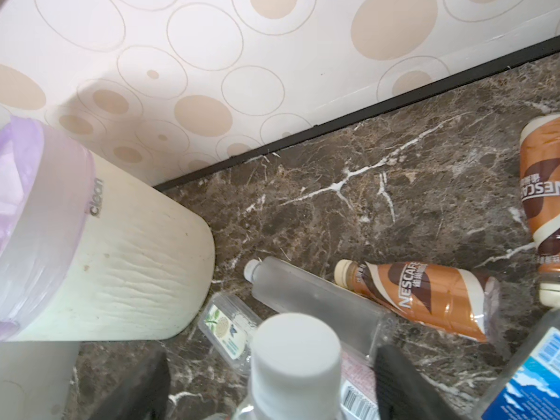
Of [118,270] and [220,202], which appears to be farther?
[220,202]

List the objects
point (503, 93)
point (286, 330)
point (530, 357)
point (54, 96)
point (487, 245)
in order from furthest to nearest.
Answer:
point (54, 96) → point (503, 93) → point (487, 245) → point (530, 357) → point (286, 330)

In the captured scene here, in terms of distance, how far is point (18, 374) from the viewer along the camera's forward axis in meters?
0.642

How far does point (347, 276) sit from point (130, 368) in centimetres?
44.4

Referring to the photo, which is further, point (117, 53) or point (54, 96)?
point (54, 96)

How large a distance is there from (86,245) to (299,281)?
0.253 meters

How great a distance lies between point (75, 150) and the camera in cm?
38.1

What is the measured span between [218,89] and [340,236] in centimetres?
29.2

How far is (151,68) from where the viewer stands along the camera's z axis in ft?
1.516

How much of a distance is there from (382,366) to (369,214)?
35.2 cm

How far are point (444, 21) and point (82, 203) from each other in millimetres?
489

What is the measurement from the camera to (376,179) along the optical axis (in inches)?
17.38

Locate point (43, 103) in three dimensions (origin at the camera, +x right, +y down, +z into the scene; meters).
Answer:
(-0.415, -0.176, 0.528)

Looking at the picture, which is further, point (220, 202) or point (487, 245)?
point (220, 202)

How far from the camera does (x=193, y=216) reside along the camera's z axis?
558 millimetres

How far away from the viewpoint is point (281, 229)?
500mm

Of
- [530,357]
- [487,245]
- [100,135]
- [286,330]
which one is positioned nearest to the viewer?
[286,330]

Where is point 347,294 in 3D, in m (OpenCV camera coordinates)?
(0.074, 0.087, 0.362)

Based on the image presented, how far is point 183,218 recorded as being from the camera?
0.521 m

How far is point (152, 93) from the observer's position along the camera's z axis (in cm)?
50.8

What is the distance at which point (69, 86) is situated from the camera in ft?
1.616

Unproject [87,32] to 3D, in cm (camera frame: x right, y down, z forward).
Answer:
(-26.2, -22.7, 40.4)

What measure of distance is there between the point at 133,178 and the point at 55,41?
206 millimetres
